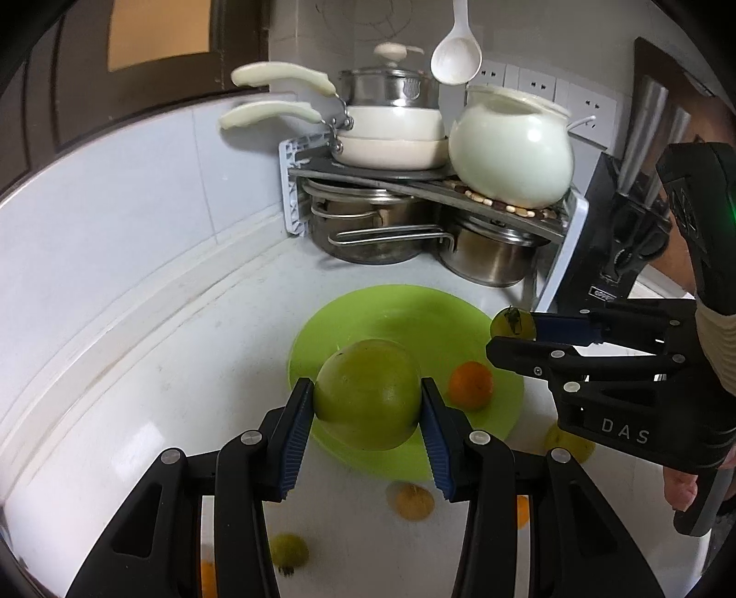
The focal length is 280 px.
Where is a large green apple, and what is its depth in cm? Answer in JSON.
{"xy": [368, 393], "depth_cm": 9.8}
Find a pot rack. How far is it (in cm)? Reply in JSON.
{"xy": [414, 175], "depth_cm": 31.0}
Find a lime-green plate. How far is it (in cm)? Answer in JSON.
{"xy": [405, 313], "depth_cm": 31.7}
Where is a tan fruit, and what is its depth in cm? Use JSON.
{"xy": [414, 502], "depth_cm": 15.7}
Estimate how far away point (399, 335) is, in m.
0.297
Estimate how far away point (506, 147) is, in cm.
21.7
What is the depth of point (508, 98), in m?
0.185
